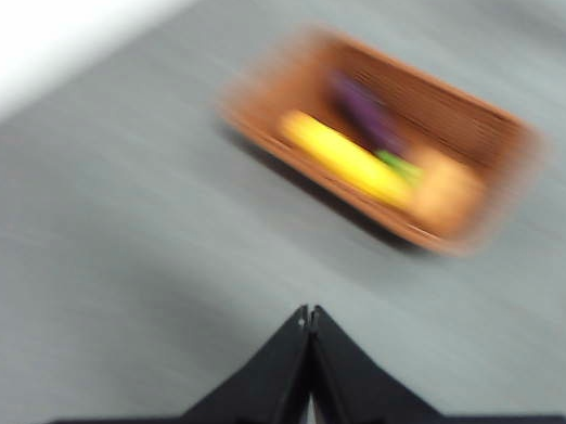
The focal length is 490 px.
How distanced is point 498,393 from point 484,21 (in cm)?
54.5

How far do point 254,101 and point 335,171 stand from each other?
123 mm

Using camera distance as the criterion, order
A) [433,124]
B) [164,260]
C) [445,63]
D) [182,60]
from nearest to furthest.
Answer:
[164,260], [433,124], [445,63], [182,60]

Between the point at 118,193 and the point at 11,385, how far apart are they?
0.230 meters

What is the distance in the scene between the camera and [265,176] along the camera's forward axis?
58.5 cm

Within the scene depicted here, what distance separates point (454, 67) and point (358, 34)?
151mm

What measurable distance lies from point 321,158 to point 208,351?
237 millimetres

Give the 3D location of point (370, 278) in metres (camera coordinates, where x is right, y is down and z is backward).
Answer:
(0.088, 0.067, -0.491)

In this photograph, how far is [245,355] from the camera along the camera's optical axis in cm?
45.6

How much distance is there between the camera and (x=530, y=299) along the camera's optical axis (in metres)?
0.460

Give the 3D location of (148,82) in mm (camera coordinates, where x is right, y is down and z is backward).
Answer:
(-189, -181, -710)

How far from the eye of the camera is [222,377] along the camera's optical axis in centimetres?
44.5

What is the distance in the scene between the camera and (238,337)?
1.531ft

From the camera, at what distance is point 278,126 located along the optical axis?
60.2 cm

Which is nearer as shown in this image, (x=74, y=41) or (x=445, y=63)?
(x=445, y=63)

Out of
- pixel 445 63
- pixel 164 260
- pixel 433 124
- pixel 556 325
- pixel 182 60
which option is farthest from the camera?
pixel 182 60

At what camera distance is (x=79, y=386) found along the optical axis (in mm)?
455

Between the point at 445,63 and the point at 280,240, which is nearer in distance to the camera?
the point at 280,240

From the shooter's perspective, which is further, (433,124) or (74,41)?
(74,41)

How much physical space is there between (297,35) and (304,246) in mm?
371

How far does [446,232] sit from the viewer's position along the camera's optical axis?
0.491 metres

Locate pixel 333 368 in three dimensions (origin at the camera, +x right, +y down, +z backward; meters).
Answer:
(0.010, 0.030, -0.094)

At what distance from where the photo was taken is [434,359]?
17.15 inches
